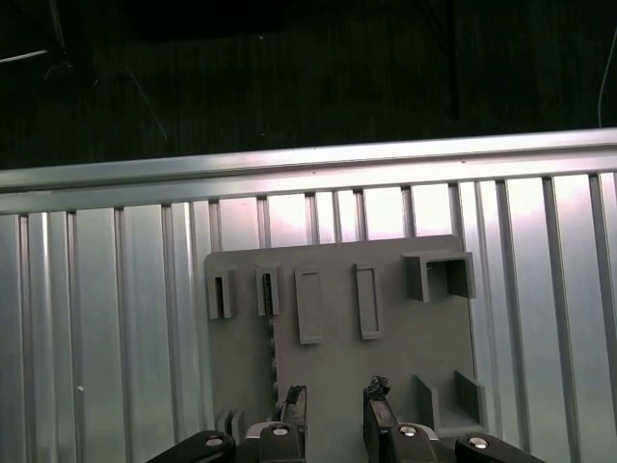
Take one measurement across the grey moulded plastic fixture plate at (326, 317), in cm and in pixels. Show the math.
True size ~ 20.6 cm
Edge pixels: (213, 362), (471, 343)
Apparent size = sqrt((471 - 213)**2 + (362 - 343)**2) = 259 px
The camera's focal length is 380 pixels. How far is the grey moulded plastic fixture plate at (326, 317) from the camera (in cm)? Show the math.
Depth = focal length * true size / apparent size = 380 * 20.6 / 259 = 30.2 cm
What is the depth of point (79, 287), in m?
0.31
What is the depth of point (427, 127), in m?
1.11
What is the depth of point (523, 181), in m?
0.32
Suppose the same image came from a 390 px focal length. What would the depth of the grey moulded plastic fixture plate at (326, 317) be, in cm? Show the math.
Depth = focal length * true size / apparent size = 390 * 20.6 / 259 = 31.0 cm
